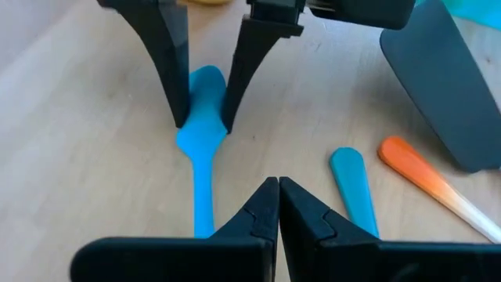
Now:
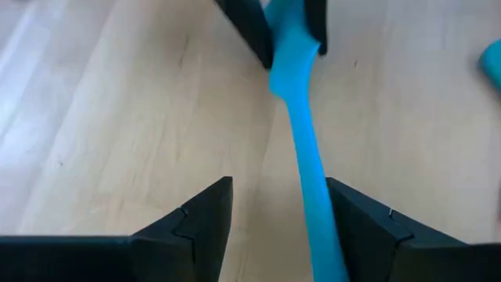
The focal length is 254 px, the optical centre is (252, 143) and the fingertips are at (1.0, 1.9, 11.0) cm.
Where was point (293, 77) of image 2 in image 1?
[202, 146]
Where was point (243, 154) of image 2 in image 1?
[144, 191]
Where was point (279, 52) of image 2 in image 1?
[192, 119]
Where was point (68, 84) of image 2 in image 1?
out of view
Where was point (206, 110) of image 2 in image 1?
[121, 148]
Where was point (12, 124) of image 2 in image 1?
out of view
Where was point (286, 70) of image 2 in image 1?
[196, 137]
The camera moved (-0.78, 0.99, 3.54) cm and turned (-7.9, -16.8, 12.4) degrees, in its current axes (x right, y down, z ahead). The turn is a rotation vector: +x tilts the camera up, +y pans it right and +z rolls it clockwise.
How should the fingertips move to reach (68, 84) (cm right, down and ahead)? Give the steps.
In image 1: out of view, so can't triangulate
Depth by eye ≈ 17.8 cm
Right of the camera ≈ -13.1 cm
Down from the camera ≈ -4.1 cm
From the fingertips = (right, down, depth) − fingertips = (-13.1, -4.1, 17.8) − (1.0, 1.9, 11.0) = (-14.1, -6.0, 6.8) cm
Between the fingers? no
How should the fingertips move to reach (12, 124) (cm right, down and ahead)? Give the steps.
In image 1: out of view, so can't triangulate
Depth by eye ≈ 18.0 cm
Right of the camera ≈ -17.2 cm
Down from the camera ≈ -1.4 cm
From the fingertips = (right, down, depth) − fingertips = (-17.2, -1.4, 18.0) − (1.0, 1.9, 11.0) = (-18.2, -3.3, 7.0) cm
Between the fingers? no
